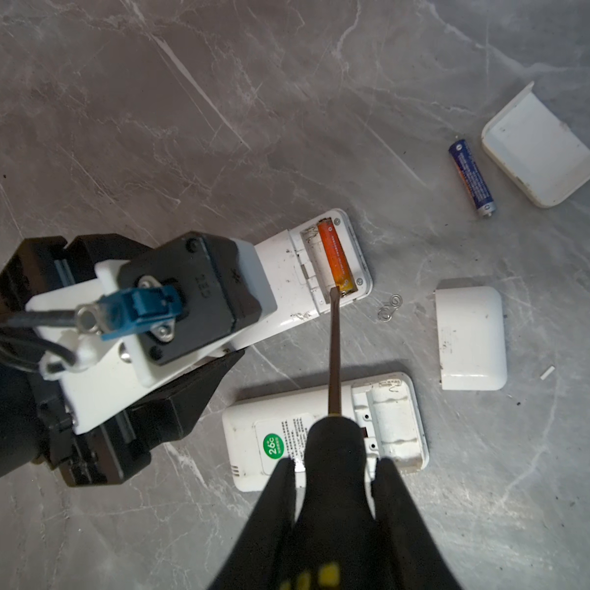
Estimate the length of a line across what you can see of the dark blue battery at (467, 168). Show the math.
Actual size ≈ 4.3 cm
Endpoints: (455, 142), (490, 215)
Apparent size = √((490 - 455)² + (215 - 142)²) = 81 px
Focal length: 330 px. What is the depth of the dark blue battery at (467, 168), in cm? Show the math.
Depth = focal length · actual size / apparent size = 330 · 4.3 / 81 = 17.5 cm
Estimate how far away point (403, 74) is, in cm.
20.6
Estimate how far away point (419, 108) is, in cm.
20.3
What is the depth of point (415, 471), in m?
0.191
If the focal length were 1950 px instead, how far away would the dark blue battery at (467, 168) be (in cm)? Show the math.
Depth = focal length · actual size / apparent size = 1950 · 4.3 / 81 = 103.5 cm
